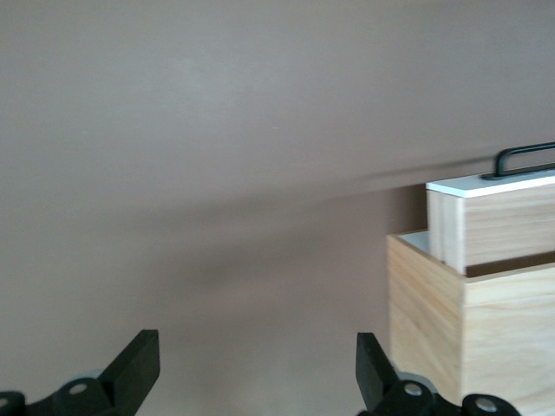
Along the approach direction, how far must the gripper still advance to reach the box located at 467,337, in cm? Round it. 23 cm
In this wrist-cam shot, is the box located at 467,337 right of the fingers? Yes
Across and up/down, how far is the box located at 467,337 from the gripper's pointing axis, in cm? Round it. 24 cm right / 11 cm down
